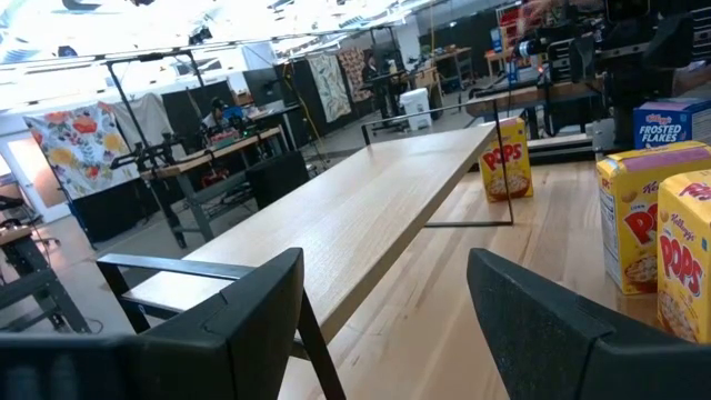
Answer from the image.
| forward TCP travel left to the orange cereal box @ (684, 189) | 0.124 m |
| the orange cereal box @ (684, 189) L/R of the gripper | right |
